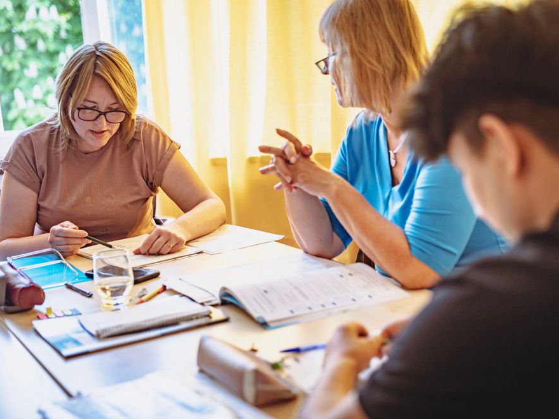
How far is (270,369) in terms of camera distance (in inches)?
36.5

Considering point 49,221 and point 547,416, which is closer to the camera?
point 547,416

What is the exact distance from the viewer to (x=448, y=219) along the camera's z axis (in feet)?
4.56

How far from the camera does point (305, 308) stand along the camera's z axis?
124 centimetres

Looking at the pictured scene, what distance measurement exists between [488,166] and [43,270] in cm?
129

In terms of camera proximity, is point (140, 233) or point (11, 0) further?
point (11, 0)

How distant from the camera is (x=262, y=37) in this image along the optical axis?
110 inches

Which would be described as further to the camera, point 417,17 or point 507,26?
point 417,17

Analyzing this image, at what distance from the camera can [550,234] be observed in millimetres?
568

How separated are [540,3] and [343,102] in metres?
1.04

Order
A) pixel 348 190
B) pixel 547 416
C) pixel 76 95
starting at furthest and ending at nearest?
pixel 76 95, pixel 348 190, pixel 547 416

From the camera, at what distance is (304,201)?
1753mm

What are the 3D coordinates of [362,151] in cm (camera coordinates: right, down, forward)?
(24, -17, 185)

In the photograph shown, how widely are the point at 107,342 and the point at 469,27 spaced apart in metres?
0.82

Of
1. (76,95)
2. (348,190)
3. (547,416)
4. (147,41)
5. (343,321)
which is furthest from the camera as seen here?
(147,41)

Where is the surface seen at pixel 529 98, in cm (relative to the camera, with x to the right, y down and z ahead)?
(23, -10, 59)

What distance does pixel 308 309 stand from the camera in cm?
123

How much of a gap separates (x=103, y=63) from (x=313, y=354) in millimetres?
1387

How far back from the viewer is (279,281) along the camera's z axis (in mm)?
1349

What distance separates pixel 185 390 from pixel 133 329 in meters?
0.30

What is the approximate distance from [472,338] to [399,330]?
1.25ft

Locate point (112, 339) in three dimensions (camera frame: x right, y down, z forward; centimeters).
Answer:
(-30, 23, 116)

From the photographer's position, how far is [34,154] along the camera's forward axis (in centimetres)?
211
